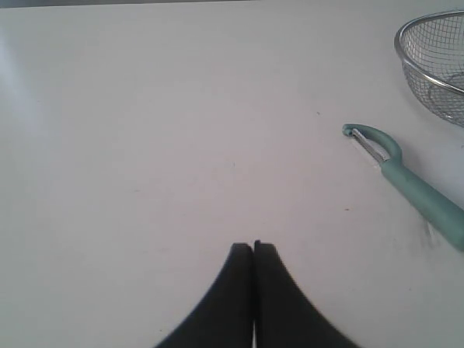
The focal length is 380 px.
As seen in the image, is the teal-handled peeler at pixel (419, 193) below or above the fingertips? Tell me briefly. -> The teal-handled peeler at pixel (419, 193) appears above the fingertips in the image.
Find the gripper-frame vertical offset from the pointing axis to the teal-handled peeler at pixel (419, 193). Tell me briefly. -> The gripper should go 4.8 cm down.
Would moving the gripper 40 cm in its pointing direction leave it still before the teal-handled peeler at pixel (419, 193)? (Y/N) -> N
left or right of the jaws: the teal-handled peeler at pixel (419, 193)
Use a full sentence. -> Relative to the gripper, the teal-handled peeler at pixel (419, 193) is on the right.
